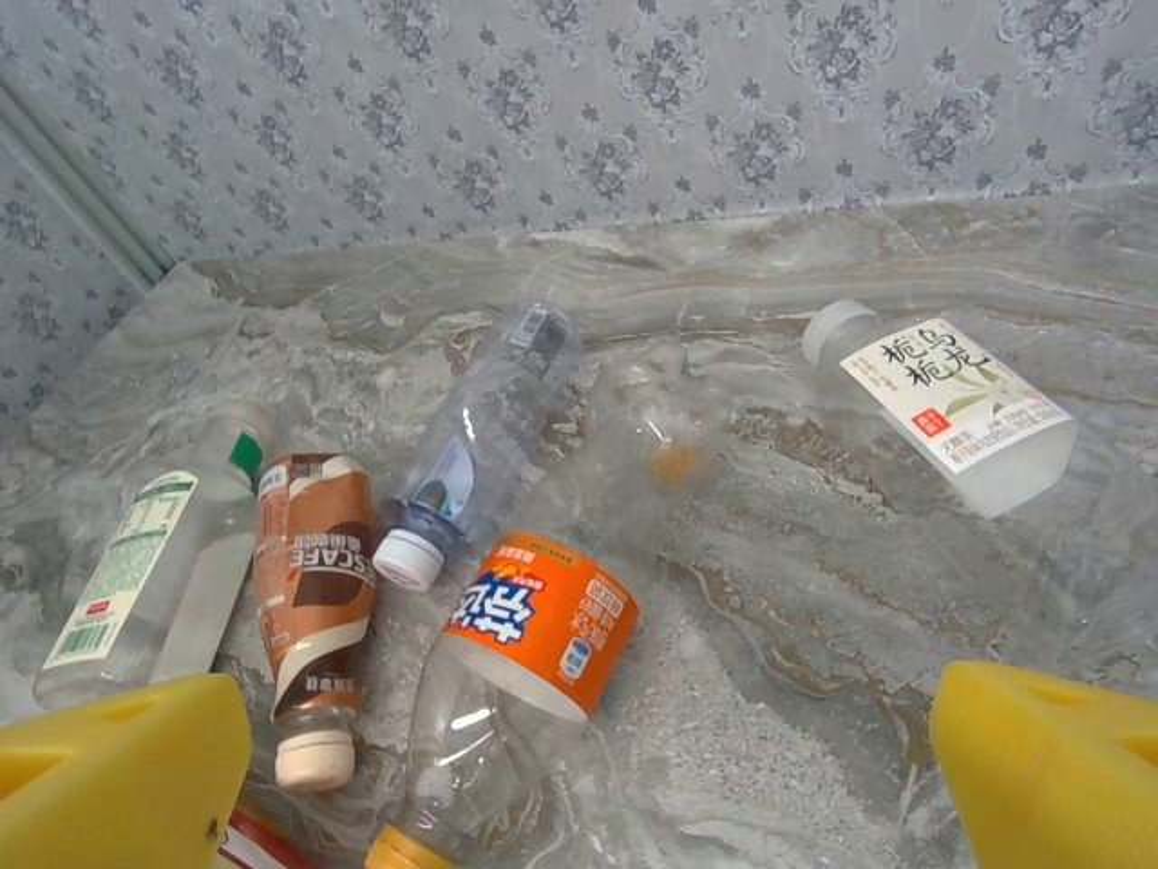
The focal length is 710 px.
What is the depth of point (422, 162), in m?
0.586
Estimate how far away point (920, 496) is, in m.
0.329
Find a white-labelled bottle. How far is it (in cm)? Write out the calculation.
Location: (147, 623)
Opposite edges: (114, 536), (233, 601)
Size in the image = √((233 − 114)² + (601 − 536)²) = 136 px
Real size ≈ 7.0 cm
Depth = focal length × real size ÷ size in the image = 710 × 7.0 ÷ 136 = 36.5 cm
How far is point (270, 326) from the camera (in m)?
0.601
